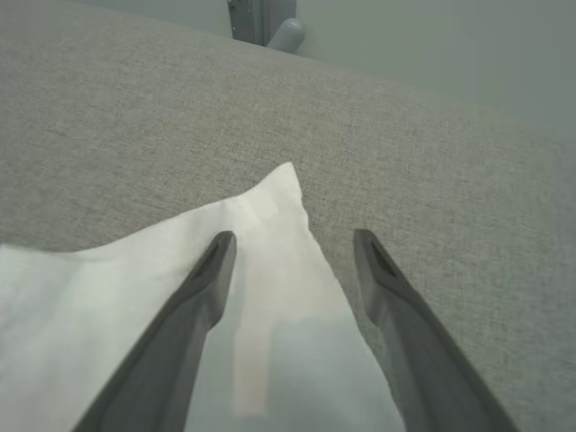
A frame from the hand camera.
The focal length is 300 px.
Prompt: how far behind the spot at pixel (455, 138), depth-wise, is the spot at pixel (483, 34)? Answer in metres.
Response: 0.18

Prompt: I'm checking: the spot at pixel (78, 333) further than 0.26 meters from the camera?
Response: No

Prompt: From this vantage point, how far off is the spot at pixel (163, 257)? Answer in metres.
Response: 0.12

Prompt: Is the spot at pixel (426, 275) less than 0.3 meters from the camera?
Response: Yes

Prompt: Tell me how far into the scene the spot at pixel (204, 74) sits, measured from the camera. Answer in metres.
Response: 0.17

